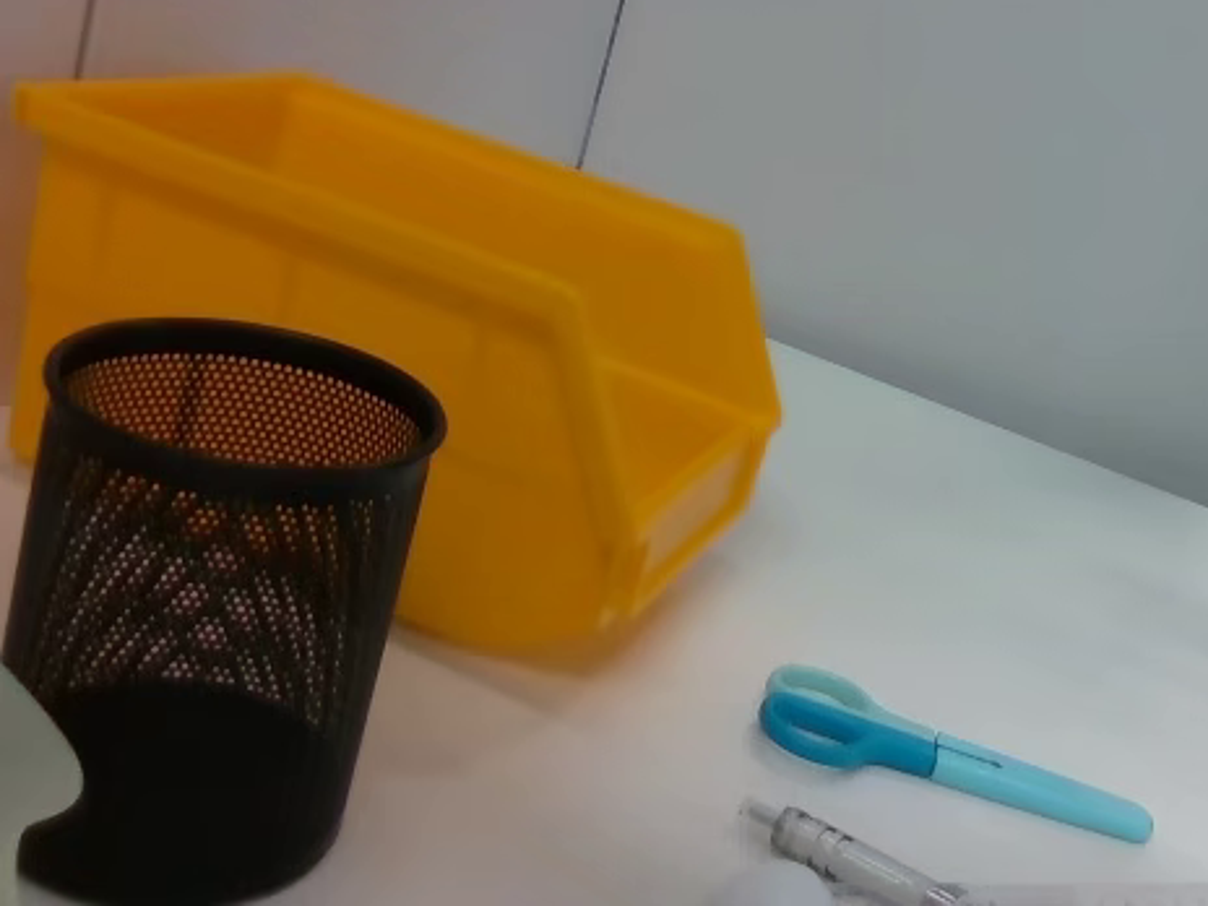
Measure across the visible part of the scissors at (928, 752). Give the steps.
Actual size ≈ 12.2 cm
Endpoints: (765, 698), (1152, 828)
Apparent size = √((1152 - 765)² + (828 - 698)²) = 408 px
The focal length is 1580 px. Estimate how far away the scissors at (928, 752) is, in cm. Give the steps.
Distance = focal length · actual size / apparent size = 1580 · 12.2 / 408 = 47.2 cm
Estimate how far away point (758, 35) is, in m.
0.871
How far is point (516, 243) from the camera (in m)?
0.568
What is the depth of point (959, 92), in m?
0.854
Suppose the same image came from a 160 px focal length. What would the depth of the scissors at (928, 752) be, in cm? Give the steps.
Distance = focal length · actual size / apparent size = 160 · 12.2 / 408 = 4.8 cm
